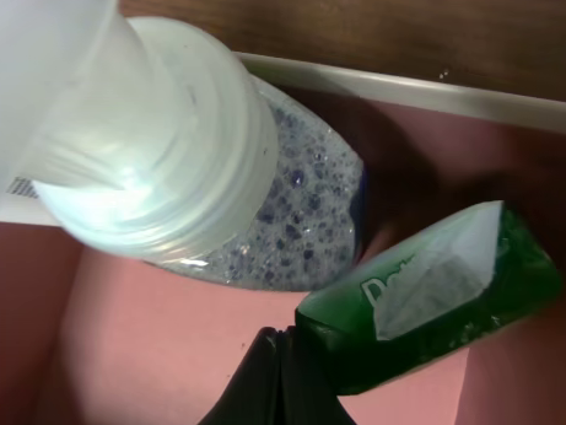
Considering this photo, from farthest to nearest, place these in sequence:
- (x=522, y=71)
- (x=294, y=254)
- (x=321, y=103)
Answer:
(x=522, y=71)
(x=321, y=103)
(x=294, y=254)

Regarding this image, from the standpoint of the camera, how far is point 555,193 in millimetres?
112

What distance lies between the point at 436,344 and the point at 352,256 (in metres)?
0.027

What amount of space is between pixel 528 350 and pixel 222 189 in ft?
0.340

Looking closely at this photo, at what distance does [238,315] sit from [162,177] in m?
0.133

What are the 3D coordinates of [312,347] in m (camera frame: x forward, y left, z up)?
(0.091, -0.007, -0.031)

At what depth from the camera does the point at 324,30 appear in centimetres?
19.7

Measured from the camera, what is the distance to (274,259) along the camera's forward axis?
83 millimetres

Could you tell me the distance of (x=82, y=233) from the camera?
0.218ft

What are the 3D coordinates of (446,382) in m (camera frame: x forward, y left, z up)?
(0.163, -0.067, -0.069)

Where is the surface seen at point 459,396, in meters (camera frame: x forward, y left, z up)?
(0.161, -0.072, -0.074)

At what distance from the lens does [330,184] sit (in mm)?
83

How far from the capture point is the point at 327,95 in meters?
0.107

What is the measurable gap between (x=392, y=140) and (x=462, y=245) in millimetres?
48

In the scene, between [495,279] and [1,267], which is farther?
[1,267]

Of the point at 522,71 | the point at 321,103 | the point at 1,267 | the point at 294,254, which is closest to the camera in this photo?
the point at 294,254

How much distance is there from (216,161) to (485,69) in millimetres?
166

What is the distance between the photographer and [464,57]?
0.184 m

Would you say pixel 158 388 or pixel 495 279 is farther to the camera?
pixel 158 388

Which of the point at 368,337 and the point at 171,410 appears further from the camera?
the point at 171,410

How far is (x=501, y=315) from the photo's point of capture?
8.8cm

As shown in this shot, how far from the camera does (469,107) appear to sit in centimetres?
9.8

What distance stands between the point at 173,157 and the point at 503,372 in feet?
0.412
